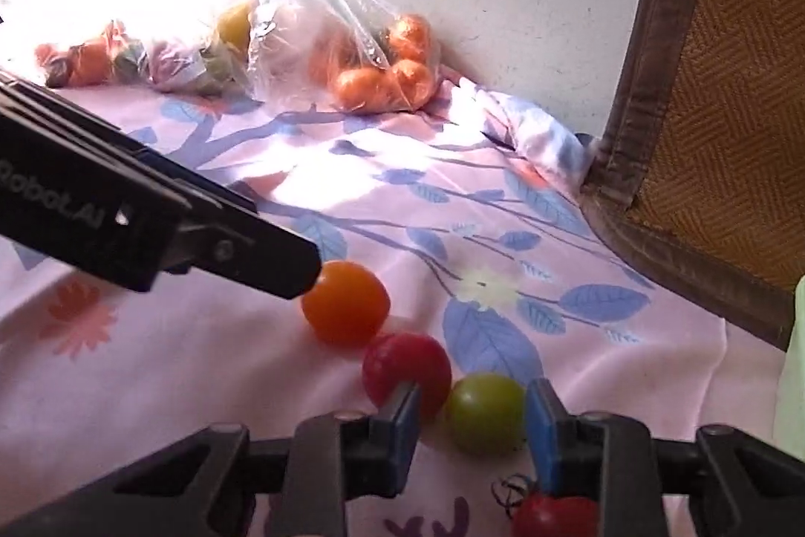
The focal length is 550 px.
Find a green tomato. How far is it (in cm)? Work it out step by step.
Pixel: (484, 410)
Opposite edges: (484, 372), (485, 455)
Size in pixels = sqrt((485 - 484)^2 + (455 - 372)^2) = 83 px
Real size ≈ 2.6 cm
Depth = focal length * real size / size in pixels = 550 * 2.6 / 83 = 17.2 cm
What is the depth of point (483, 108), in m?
0.381
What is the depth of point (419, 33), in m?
0.374
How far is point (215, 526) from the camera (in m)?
0.061
